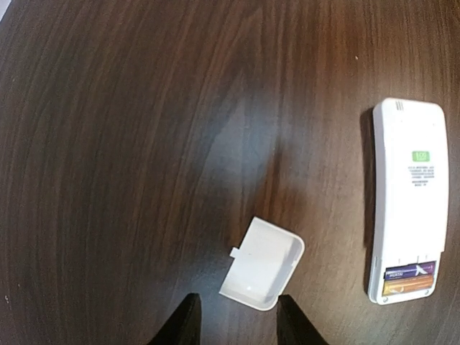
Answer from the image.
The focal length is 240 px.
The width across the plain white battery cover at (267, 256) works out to 4.0 centimeters.
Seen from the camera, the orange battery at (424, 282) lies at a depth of 12.4 centimeters.
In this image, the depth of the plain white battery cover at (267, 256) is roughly 14.4 centimeters.
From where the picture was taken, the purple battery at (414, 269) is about 12.5 centimeters away.
